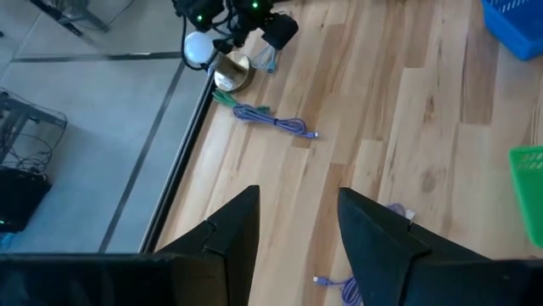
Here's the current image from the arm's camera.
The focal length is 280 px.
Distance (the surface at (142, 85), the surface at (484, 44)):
2.49 m.
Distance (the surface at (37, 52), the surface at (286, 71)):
4.39 m.
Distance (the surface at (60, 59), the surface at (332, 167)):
4.01 m.
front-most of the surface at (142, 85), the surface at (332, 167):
The surface at (332, 167).
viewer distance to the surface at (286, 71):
0.60 m.
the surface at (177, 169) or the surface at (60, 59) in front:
The surface at (177, 169).
